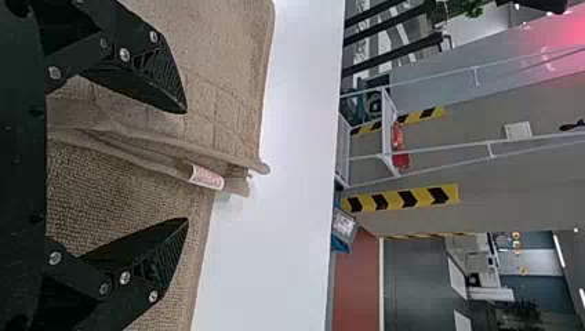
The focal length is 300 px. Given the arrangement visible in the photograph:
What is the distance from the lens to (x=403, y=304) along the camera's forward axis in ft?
10.228

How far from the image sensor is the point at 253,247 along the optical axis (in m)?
0.273

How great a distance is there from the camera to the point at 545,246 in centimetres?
1068.1

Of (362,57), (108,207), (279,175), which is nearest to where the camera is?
(108,207)

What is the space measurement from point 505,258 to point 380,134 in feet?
39.127

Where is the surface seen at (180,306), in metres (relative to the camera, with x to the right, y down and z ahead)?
(-0.077, 0.094, 0.197)

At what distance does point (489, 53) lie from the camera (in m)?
2.090

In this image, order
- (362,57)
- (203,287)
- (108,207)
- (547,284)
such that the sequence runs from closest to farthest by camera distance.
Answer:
1. (108,207)
2. (203,287)
3. (362,57)
4. (547,284)

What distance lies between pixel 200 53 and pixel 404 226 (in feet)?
7.889

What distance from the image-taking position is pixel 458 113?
2023 mm

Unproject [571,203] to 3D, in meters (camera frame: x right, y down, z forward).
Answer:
(1.574, 0.225, 1.702)

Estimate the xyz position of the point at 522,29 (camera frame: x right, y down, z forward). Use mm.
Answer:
(1549, -927, 2042)

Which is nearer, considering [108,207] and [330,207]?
[108,207]

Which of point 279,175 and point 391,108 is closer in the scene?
point 279,175

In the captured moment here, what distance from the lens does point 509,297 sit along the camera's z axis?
7068 millimetres

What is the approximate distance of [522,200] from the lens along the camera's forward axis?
1738 millimetres

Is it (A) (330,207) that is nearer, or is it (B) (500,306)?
(A) (330,207)

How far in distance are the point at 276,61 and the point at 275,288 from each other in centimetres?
25.3

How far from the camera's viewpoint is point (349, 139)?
2415 millimetres

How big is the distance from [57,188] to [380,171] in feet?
6.839

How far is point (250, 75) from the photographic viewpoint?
0.948ft

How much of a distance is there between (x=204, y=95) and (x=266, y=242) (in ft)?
0.478

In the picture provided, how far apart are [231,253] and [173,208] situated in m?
0.071
